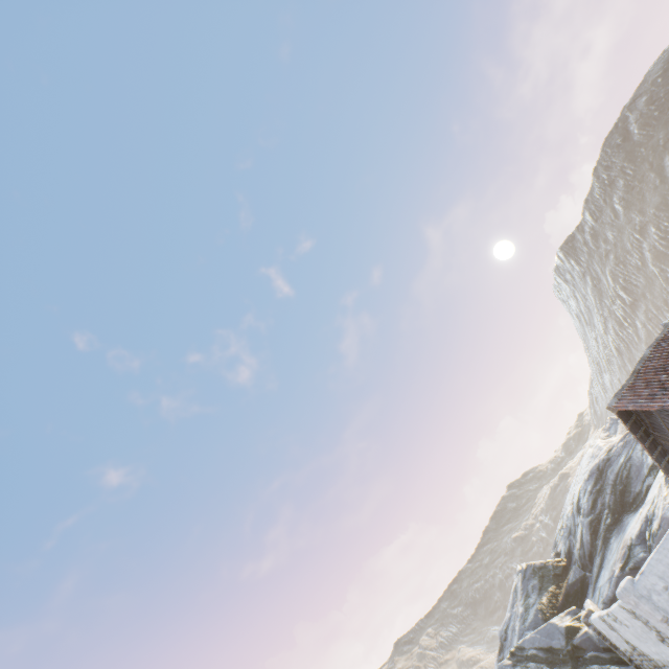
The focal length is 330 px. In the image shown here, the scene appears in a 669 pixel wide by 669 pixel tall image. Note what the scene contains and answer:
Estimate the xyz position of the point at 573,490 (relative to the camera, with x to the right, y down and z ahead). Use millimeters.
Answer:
(20574, 13461, 28812)

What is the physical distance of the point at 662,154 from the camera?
75250 millimetres

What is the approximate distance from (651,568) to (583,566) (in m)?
15.6

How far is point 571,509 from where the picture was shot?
27.3 metres

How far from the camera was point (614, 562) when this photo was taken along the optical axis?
1919 centimetres

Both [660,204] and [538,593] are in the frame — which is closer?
[538,593]

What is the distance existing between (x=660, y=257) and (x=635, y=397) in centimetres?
9265

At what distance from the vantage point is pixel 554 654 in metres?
17.5

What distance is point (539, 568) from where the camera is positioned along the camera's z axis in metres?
25.2

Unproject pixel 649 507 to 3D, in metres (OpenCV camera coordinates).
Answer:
(17.33, 9.51, 18.39)

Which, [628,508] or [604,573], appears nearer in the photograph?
[604,573]

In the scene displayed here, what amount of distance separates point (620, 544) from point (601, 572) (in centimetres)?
307

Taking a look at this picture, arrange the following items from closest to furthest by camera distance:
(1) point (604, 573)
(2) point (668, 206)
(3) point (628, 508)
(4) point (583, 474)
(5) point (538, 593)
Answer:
1. (1) point (604, 573)
2. (3) point (628, 508)
3. (5) point (538, 593)
4. (4) point (583, 474)
5. (2) point (668, 206)

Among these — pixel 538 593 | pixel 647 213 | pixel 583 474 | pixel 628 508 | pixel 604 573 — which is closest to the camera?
pixel 604 573

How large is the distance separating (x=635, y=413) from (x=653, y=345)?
3082 mm

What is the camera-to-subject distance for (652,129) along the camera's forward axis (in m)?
77.5

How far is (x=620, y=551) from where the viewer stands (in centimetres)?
1897

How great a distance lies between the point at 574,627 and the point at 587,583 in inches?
224

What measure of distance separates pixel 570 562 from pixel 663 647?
16.6 m

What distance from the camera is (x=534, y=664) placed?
1773 cm

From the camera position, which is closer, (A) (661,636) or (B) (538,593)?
(A) (661,636)

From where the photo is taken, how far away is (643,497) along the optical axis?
21.1 metres

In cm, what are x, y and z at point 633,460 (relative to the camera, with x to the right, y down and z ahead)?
(2072, 871, 2314)
